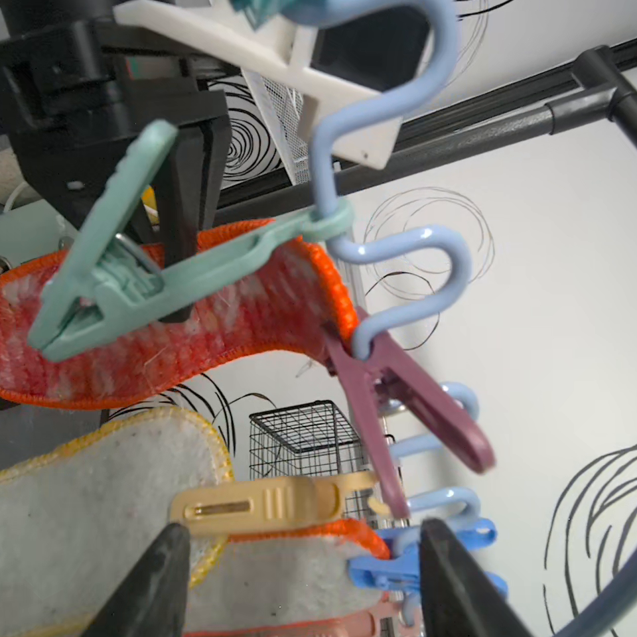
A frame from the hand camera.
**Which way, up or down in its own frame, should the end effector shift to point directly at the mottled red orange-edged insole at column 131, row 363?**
Down.

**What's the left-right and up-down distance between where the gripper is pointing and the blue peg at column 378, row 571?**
Right by 2.6 centimetres, down by 7.5 centimetres.

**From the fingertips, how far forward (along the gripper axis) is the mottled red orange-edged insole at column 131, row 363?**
10.7 centimetres.

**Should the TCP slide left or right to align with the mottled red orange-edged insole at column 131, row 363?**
Left.

